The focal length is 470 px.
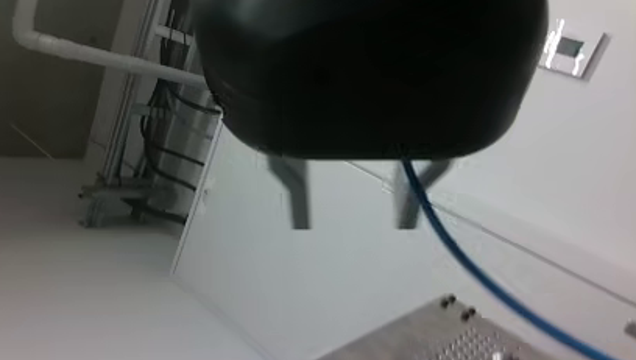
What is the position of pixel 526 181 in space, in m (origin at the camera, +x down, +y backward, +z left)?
(0.004, -1.177, -0.516)

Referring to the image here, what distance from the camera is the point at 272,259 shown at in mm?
1435

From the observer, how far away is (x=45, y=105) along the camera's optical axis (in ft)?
7.261

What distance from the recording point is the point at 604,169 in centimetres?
109.0

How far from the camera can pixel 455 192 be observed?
125.9 cm

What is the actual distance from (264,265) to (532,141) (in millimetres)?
828

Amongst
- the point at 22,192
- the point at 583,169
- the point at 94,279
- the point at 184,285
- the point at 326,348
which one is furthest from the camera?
the point at 22,192

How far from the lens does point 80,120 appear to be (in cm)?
237.1

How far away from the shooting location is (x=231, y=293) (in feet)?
4.988

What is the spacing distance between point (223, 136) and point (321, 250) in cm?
52.3

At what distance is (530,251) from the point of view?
1.036m

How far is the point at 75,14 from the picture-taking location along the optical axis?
2.148 m

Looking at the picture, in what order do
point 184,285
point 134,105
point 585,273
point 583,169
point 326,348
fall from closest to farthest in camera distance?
point 585,273 → point 583,169 → point 326,348 → point 184,285 → point 134,105

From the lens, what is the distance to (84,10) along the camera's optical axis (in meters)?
2.171

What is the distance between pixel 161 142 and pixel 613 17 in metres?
1.596

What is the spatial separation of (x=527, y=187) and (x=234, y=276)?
90.7cm

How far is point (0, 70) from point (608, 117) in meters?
2.222

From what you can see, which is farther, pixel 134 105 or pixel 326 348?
pixel 134 105

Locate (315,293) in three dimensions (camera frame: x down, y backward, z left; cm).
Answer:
(32.5, -134.2, 0.7)

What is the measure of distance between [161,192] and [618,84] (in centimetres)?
164.7

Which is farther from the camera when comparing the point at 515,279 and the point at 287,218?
the point at 287,218

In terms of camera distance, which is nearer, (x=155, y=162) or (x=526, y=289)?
(x=526, y=289)

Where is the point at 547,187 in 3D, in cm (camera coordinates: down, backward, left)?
(1.9, -115.0, -55.6)
